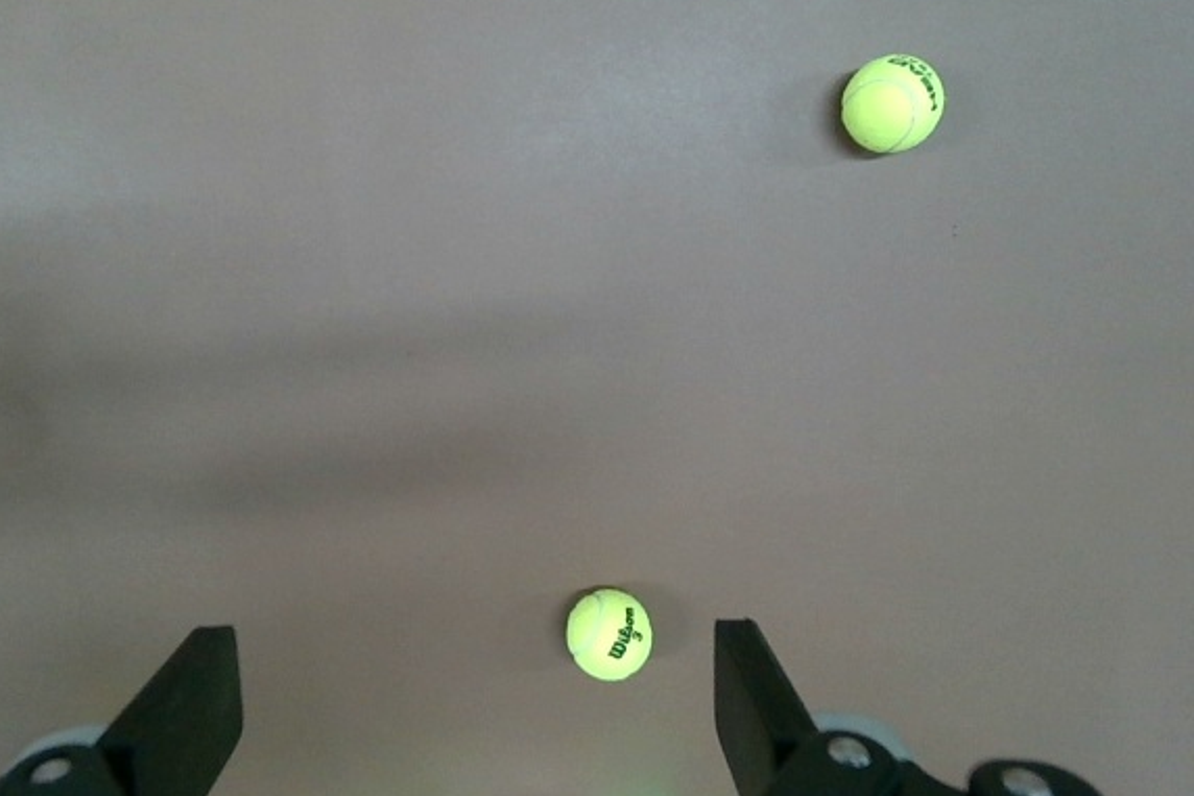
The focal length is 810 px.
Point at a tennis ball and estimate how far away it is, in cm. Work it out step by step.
Position in the image: (894, 95)
Edge pixels: (892, 55), (892, 151)
Span in the image = 151 - 55 = 96 px
True span ~ 6.5 cm
Depth = focal length * true span / span in the image = 810 * 6.5 / 96 = 54.8 cm
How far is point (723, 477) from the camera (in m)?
0.657
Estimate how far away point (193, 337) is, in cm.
64.6
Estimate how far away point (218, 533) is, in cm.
67.5
